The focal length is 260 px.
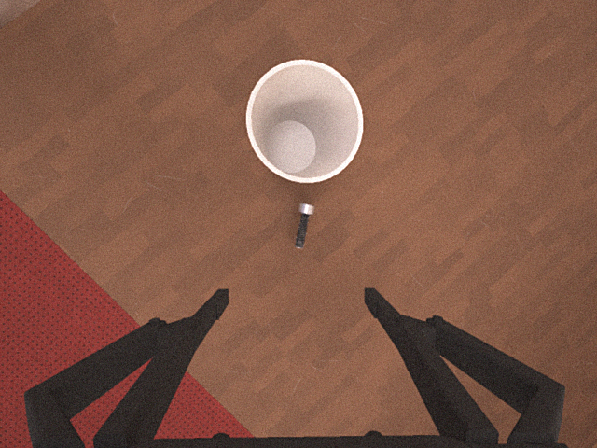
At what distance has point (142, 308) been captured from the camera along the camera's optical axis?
0.25m

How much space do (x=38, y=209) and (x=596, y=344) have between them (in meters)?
0.66

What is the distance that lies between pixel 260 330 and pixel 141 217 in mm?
161

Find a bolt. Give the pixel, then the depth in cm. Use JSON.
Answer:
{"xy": [303, 223], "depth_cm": 25.2}

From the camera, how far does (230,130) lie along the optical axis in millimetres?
243

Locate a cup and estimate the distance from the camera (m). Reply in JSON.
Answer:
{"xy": [304, 120], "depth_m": 0.242}

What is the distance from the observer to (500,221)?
0.30m

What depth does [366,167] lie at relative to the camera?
0.879 feet

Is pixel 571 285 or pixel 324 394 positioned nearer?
pixel 324 394

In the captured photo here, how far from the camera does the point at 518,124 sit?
0.957 ft

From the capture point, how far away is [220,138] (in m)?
0.24

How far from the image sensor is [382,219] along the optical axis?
27.6 centimetres

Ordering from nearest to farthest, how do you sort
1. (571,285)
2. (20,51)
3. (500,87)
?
(20,51) < (500,87) < (571,285)

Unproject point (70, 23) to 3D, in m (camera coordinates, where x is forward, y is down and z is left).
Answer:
(0.215, -0.168, 0.192)

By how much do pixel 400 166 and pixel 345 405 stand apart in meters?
0.27

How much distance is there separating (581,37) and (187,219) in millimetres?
481

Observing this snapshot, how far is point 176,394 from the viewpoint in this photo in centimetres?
120.8

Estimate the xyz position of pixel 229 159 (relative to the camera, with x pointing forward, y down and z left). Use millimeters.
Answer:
(246, -62, 66)

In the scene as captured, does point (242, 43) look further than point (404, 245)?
No
